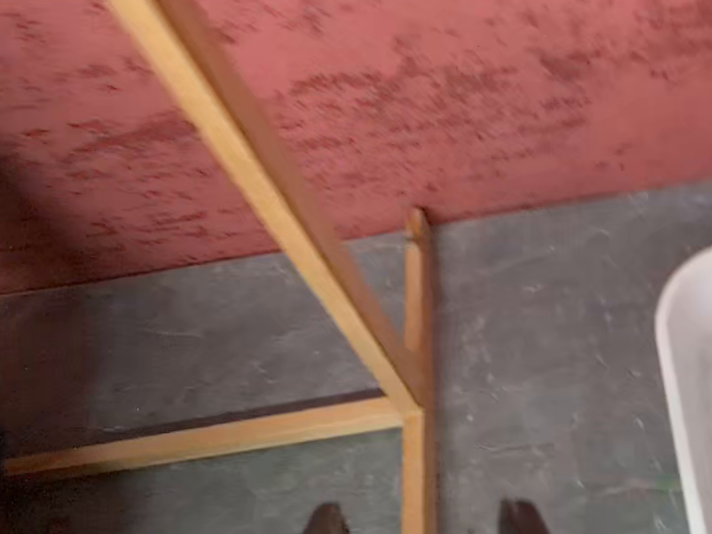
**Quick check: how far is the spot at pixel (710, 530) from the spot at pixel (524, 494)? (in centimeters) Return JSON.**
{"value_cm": 10.8}

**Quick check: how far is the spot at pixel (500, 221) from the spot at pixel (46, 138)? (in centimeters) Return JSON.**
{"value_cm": 32.6}

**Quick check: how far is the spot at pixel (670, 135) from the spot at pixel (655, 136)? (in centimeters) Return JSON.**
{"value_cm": 0.9}

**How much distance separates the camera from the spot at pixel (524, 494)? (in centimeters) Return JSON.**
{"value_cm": 35.8}

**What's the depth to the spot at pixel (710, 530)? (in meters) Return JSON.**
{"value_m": 0.264}

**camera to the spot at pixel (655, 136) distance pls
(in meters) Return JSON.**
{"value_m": 0.399}

